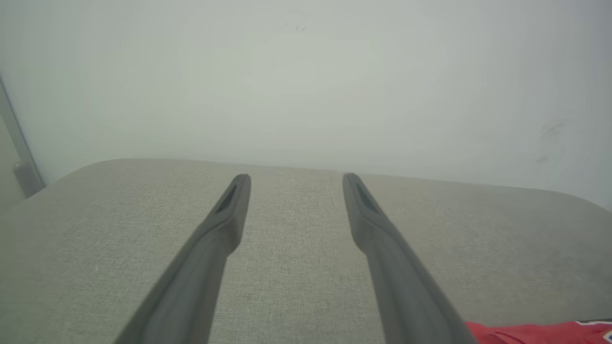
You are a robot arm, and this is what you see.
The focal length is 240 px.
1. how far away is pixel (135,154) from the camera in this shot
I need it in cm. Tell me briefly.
Pixel (135,154) is at a depth of 61.9 cm.
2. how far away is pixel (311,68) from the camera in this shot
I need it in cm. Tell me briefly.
Pixel (311,68) is at a depth of 53.6 cm.
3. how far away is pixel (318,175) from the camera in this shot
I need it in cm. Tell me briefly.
Pixel (318,175) is at a depth of 44.3 cm.
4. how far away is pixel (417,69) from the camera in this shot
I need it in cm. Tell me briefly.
Pixel (417,69) is at a depth of 54.2 cm.
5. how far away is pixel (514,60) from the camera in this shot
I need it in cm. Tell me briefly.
Pixel (514,60) is at a depth of 53.6 cm.
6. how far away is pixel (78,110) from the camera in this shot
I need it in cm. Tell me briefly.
Pixel (78,110) is at a depth of 56.6 cm.
